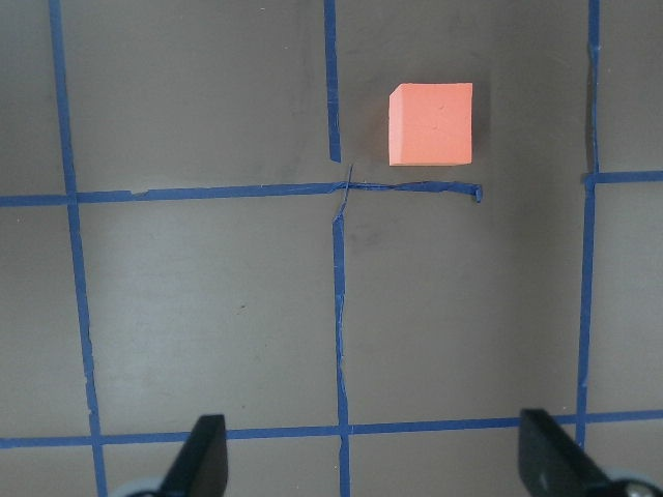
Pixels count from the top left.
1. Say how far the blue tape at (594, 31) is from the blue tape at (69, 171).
Roughly 0.494 metres.
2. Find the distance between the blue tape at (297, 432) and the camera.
I'd estimate 0.483 metres.
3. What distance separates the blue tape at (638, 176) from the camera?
I'd estimate 0.451 metres.
